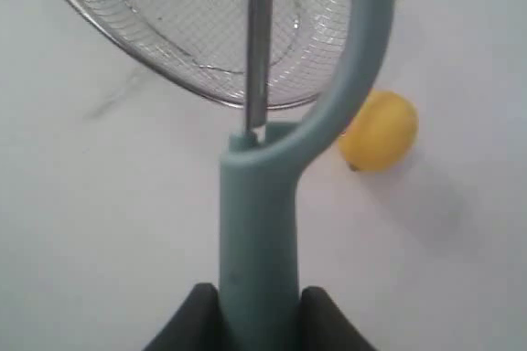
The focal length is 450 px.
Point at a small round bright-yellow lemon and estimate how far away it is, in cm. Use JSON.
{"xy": [379, 137], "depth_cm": 33.1}
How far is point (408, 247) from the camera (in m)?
0.388
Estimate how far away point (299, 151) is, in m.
0.095
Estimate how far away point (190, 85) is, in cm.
29.0
